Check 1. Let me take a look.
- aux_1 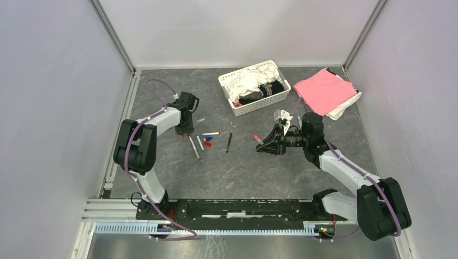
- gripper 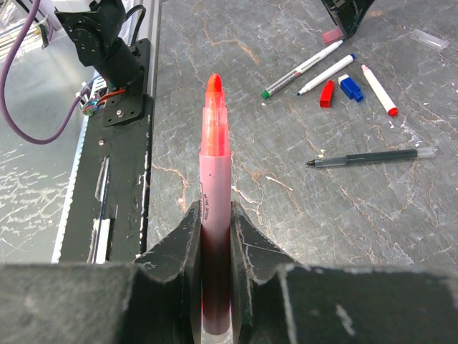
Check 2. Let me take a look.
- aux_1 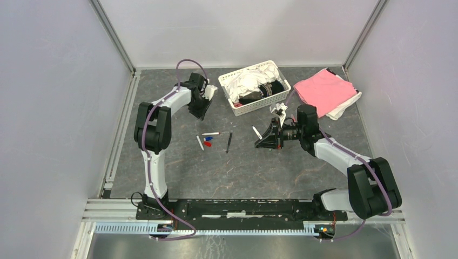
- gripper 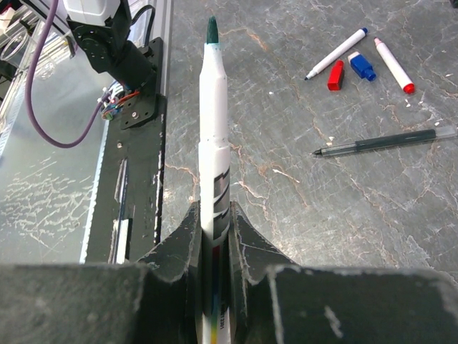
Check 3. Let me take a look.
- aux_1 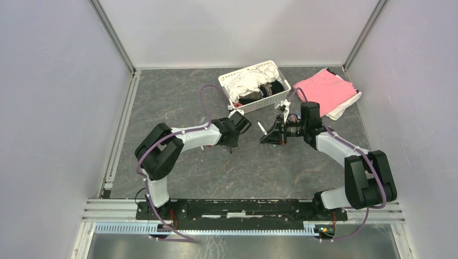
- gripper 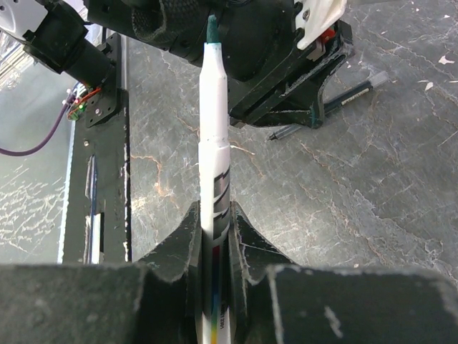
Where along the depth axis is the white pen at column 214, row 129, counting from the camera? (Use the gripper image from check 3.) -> Its depth is about 9.3 cm.
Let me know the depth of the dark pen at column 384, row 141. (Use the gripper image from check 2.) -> Roughly 28.3 cm.
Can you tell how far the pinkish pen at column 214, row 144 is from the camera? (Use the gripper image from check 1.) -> It's 10.2 cm away.
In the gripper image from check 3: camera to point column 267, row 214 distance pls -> Its depth is about 28.4 cm.
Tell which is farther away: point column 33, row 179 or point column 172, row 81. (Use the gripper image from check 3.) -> Point column 33, row 179 lies farther out.
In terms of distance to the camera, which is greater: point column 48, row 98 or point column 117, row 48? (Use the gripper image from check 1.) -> Point column 48, row 98 is further away.
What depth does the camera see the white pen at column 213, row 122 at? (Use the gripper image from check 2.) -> It's roughly 9.2 cm from the lens.
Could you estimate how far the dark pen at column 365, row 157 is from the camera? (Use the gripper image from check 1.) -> It's about 31.3 cm away.
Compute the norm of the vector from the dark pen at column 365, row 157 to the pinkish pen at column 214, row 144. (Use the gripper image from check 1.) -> I'd say 25.4 cm.
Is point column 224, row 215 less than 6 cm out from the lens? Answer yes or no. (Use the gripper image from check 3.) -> No.
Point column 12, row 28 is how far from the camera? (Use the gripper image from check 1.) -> 83.9 cm from the camera.
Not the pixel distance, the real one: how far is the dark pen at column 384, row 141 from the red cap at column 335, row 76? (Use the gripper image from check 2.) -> Around 9.4 cm.
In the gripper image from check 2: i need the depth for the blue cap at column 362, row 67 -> I'd estimate 32.3 cm.
